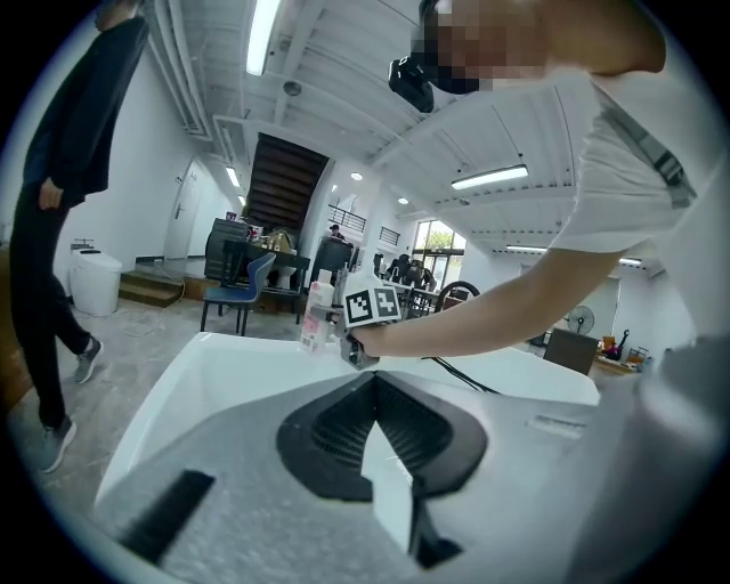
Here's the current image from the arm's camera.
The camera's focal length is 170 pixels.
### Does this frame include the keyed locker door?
No

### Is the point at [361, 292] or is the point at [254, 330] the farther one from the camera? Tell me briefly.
The point at [254, 330], I'd say.

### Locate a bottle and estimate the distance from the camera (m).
[311, 317], 0.41 m

